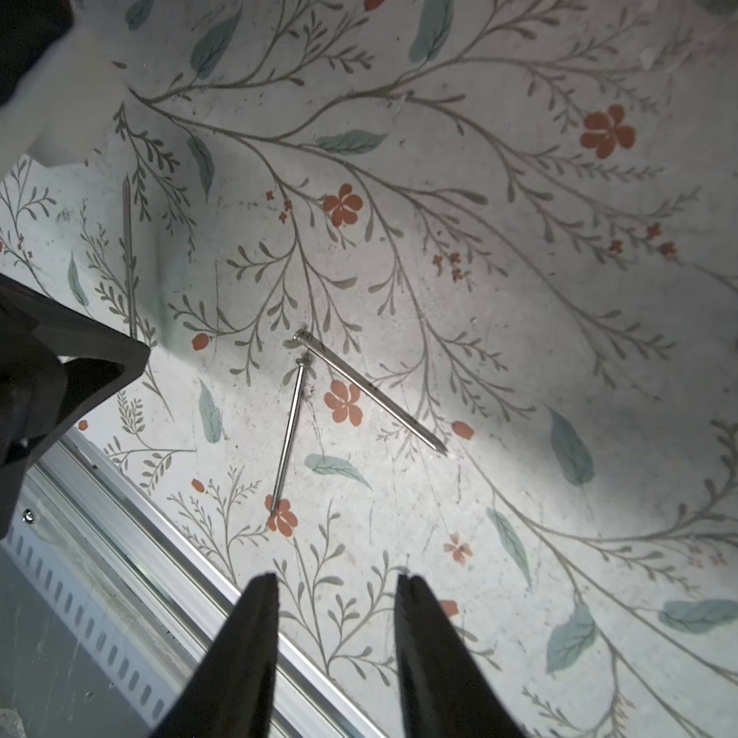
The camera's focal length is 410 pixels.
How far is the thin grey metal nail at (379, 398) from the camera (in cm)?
16.2
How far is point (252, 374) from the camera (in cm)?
19.2
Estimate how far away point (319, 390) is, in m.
0.179
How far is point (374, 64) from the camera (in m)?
0.152
